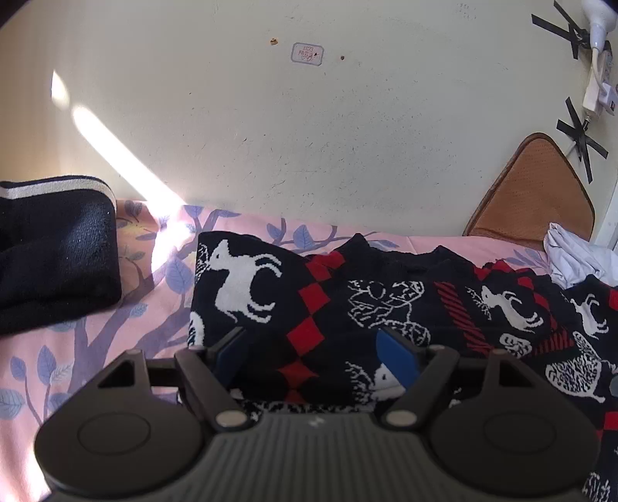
Measured from the camera, the surface at (207, 218) is 32.4 cm away.
The depth at the surface at (85, 311) is 16.9 cm.
The 3D distance between the surface at (207, 218) and the surface at (385, 274) comes to 21.3 cm.
From where the picture was taken, the surface at (323, 20) is about 23.4 cm away.
From the camera's viewpoint, the closer of the surface at (561, 308) and the surface at (417, 404) is the surface at (417, 404).
Looking through the camera, the surface at (223, 96) is about 27.3 cm away.
The depth at the surface at (385, 274) is 26.7 cm.
The real-world distance between the surface at (323, 20) and the surface at (223, 96) is approximately 14.5 cm.
